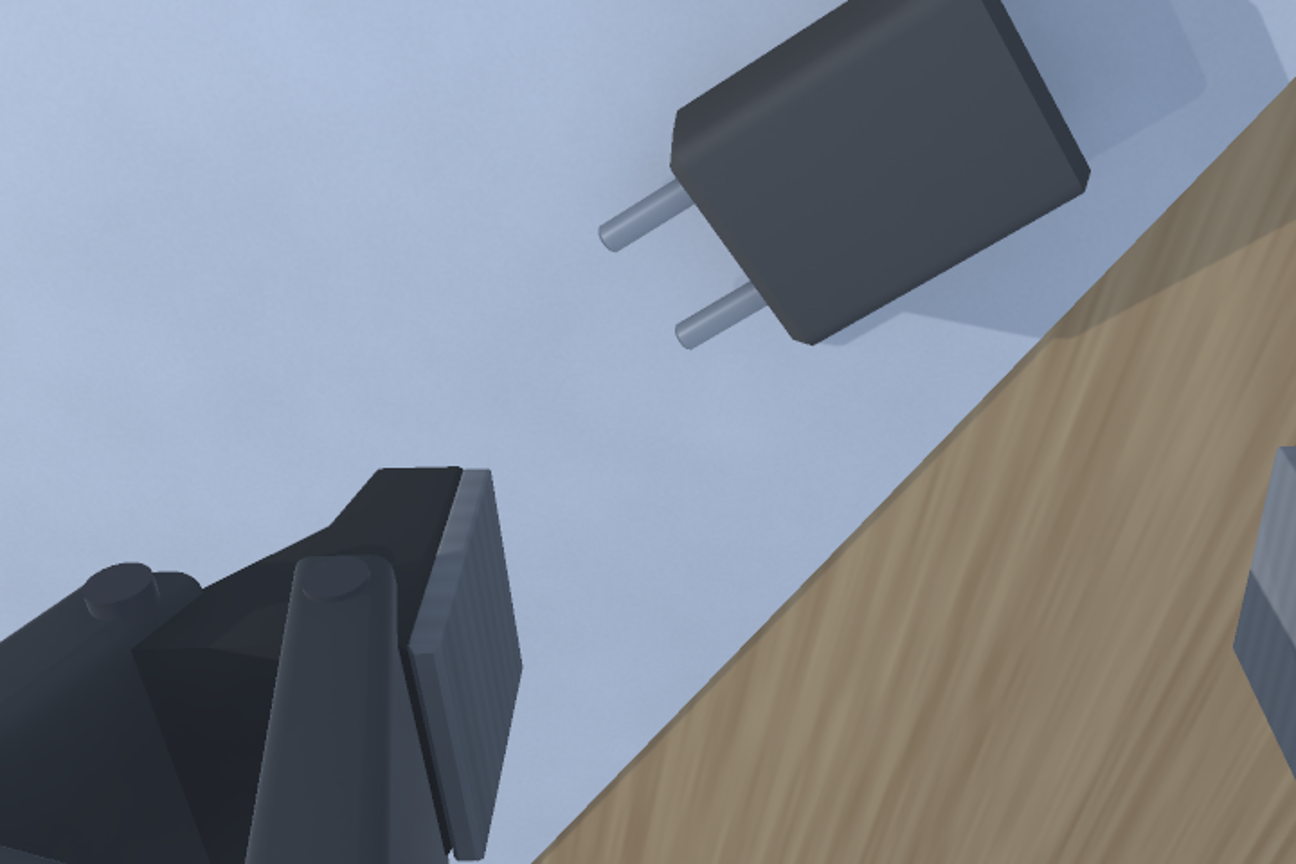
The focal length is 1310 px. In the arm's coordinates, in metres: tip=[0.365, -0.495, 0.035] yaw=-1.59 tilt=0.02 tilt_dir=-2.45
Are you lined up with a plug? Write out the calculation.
Plug: pixel (864, 161)
Going straight down, the gripper lands at: (824, 217)
Gap right in the picture ≈ 0.005 m
Gap up in the picture ≈ 0.007 m
Picture right, in the arm's axes = (cos(yaw), sin(yaw)) = (cos(-1.59), sin(-1.59)) = (-0.019, -1.000)
Picture up, in the arm's axes = (-sin(yaw), cos(yaw)) = (1.000, -0.019)
Move = gap right × picture right + gap up × picture up = 0.005 × (-0.019, -1.000) + 0.007 × (1.000, -0.019) = (0.007, -0.005) m
Target = tip + move = (0.365, -0.495) + (0.007, -0.005) = (0.372, -0.500) m
Length of the move = √(0.007² + (-0.005)²) = 0.009 m
Lined up (within 0.02 m)? 0.009 < 0.02, so yes
